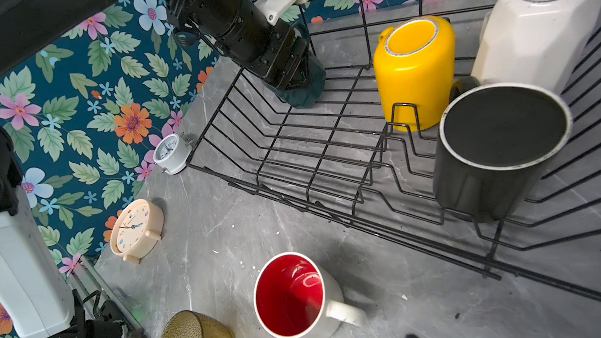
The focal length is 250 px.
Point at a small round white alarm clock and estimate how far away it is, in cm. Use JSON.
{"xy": [173, 148], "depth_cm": 59.6}
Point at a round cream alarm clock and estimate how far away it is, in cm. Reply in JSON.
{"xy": [138, 225], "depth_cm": 55.3}
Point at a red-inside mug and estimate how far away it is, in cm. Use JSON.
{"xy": [301, 310], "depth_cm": 32.8}
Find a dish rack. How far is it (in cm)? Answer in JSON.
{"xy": [327, 159], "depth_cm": 40.8}
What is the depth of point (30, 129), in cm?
55.1
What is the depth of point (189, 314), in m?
0.32
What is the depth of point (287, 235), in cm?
39.4
